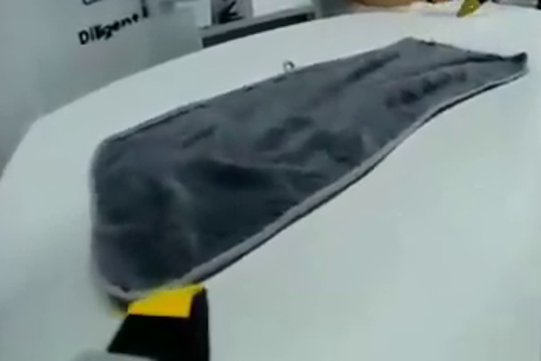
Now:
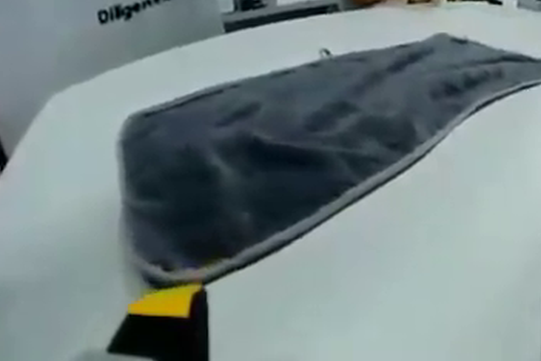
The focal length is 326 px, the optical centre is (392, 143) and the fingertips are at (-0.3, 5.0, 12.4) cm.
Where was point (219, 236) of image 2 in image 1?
[171, 257]
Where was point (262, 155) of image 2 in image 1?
[215, 176]
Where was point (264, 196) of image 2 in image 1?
[216, 217]
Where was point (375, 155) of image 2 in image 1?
[319, 171]
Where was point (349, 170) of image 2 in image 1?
[292, 188]
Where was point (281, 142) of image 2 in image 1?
[233, 162]
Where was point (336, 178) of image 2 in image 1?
[280, 197]
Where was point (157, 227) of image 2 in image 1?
[120, 250]
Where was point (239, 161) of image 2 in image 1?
[195, 182]
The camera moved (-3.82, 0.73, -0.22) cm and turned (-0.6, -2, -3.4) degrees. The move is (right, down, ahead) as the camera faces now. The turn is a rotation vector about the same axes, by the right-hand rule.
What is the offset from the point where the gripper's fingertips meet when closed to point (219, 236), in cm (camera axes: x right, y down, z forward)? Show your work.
Match in image 1: (171, 257)
Lens distortion: too large to triangulate
Estimated depth ≈ 19.5 cm
Right of the camera ≈ -11.9 cm
Down from the camera ≈ 6.4 cm
Offset = (right, down, depth) − fingertips = (-11.9, 6.4, 19.5) − (-0.3, 5.0, 12.4) = (-11.6, 1.4, 7.1) cm
Between the fingers? no
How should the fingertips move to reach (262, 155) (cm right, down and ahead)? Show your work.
Match in image 1: (215, 176)
Lens distortion: too large to triangulate
Estimated depth ≈ 27.6 cm
Right of the camera ≈ -11.6 cm
Down from the camera ≈ 1.0 cm
Offset = (right, down, depth) − fingertips = (-11.6, 1.0, 27.6) − (-0.3, 5.0, 12.4) = (-11.3, -4.0, 15.2) cm
Between the fingers? no
